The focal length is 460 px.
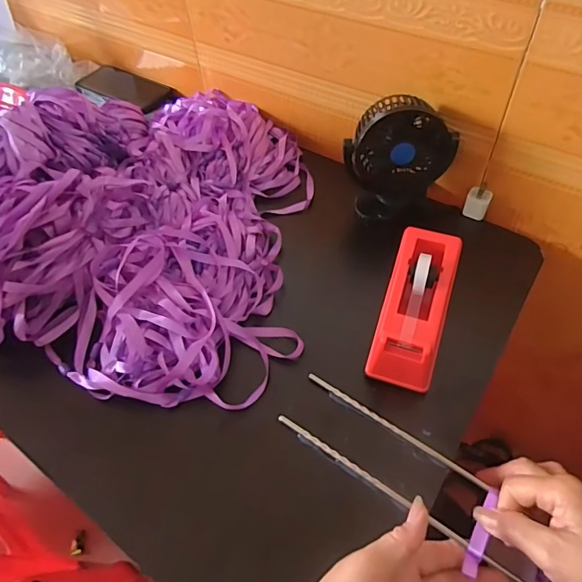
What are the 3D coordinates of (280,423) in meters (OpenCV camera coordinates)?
(-0.009, 0.120, 0.426)

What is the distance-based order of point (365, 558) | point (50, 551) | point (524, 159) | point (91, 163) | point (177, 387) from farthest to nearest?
point (50, 551) > point (91, 163) > point (524, 159) > point (177, 387) > point (365, 558)

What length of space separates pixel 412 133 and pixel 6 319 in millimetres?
473

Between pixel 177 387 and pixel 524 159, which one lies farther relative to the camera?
pixel 524 159

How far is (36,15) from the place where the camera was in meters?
0.855

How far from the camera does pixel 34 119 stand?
0.527 metres

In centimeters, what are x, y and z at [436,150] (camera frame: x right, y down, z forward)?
(17.1, -16.6, 52.1)

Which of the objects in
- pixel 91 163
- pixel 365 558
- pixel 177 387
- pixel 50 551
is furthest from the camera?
pixel 50 551

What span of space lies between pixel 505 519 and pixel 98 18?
1.050 m

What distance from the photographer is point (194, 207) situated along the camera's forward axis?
539mm

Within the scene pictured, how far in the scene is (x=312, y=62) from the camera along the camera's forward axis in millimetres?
565

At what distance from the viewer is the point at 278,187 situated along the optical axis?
0.622m

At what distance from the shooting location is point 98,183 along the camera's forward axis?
1.723 ft

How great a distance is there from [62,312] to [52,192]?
127mm

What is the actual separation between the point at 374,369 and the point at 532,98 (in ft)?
1.043

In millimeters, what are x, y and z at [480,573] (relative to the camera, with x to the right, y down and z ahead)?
(147, 217, 360)

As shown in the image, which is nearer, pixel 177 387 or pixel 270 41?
pixel 177 387

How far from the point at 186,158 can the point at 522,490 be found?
0.503 meters

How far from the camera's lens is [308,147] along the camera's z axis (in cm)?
65.9

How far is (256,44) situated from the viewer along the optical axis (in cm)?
60.2

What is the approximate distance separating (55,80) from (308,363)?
28.54 inches

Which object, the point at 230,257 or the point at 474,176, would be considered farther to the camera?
the point at 474,176

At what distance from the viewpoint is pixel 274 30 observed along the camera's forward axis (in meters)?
0.569
